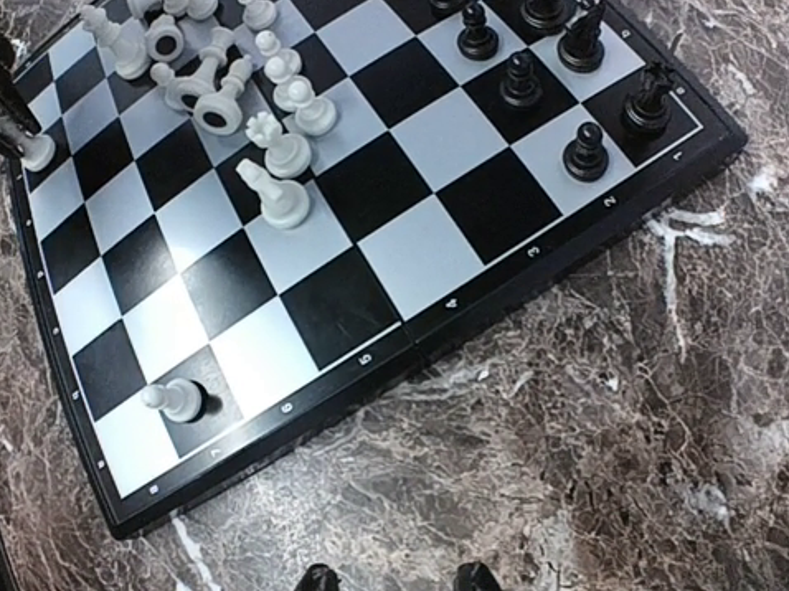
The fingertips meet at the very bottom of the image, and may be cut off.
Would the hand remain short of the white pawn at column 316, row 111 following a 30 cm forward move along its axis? No.
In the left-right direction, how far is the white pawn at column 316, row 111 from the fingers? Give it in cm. left: 3.0
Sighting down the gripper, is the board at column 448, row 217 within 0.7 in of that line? No.
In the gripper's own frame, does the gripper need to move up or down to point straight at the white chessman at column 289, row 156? up
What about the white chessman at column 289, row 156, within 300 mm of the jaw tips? Yes.
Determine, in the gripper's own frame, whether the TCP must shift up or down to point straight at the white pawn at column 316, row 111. up
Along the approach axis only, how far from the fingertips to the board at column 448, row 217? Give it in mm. 120
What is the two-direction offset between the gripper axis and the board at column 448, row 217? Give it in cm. right: 1.7; up: 3.2
